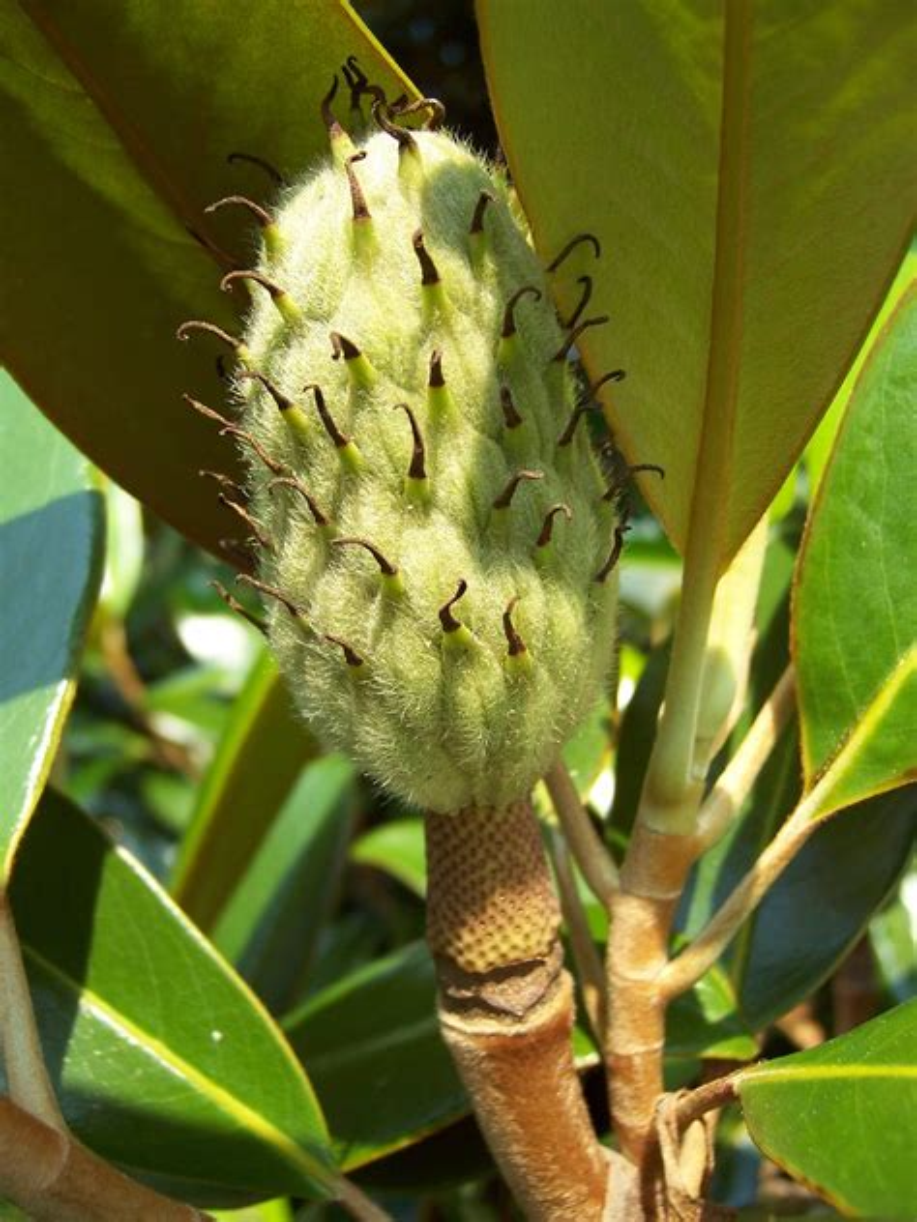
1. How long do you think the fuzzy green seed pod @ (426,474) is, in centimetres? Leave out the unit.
8.0
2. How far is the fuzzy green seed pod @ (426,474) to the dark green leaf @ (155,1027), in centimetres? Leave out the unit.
11.4
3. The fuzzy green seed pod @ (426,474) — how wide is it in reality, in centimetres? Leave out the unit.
4.0
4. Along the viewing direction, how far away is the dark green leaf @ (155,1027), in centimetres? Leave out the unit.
36.9
